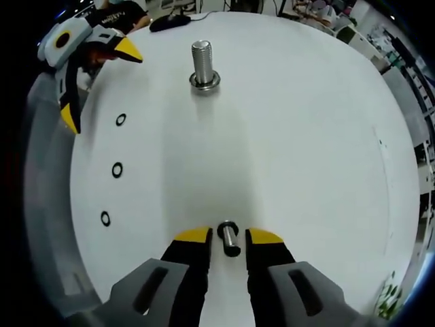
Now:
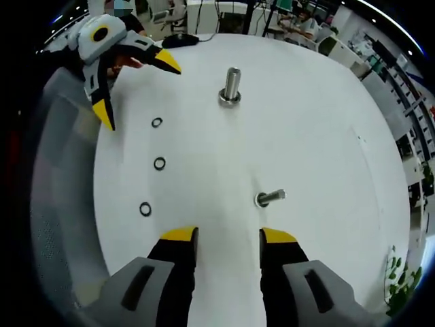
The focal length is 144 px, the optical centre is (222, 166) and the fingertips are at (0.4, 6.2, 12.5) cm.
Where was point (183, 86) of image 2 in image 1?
[158, 73]
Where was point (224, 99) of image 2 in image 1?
[195, 84]
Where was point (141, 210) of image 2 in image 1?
[102, 220]
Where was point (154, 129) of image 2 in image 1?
[118, 127]
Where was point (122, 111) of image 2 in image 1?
[97, 106]
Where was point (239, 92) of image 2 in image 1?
[217, 73]
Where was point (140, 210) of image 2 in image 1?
[101, 220]
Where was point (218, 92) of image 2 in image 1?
[190, 76]
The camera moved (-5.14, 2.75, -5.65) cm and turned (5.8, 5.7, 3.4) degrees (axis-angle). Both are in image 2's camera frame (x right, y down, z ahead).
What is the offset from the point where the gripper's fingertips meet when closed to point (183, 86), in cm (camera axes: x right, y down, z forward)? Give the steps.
Match in image 1: (158, 73)
Lens distortion: too large to triangulate
Depth ≈ 23.1 cm
Right of the camera ≈ -7.2 cm
Down from the camera ≈ -14.7 cm
From the fingertips = (right, down, depth) − fingertips = (-7.2, -14.7, 23.1) − (0.4, 6.2, 12.5) = (-7.6, -20.9, 10.6) cm
Between the fingers? no
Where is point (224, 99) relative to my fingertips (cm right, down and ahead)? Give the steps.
Match in image 1: (195, 84)
Lens distortion: large, but it mostly cancels out here
Corrected for the turn = (195, 84) rotated by (-5.8, -5.7, -3.4) degrees = (177, 103)
Shift in x = 177 − 224 = -47 px
Pixels from centre = 177 − 222 = -45 px
Depth = (focal length × move right − pixels from centre × move ahead) ÷ shift = (144 × (-5.14) − (-45) × (-5.65)) ÷ (-47) = (-740.16 − 254.25) ÷ (-47) = -994.41 ÷ (-47) = 21.2 cm
Right of the camera ≈ 0.3 cm
Down from the camera ≈ -10.8 cm
From the fingertips = (right, down, depth) − fingertips = (0.3, -10.8, 21.2) − (0.4, 6.2, 12.5) = (-0.1, -17.0, 8.7) cm
Between the fingers? no
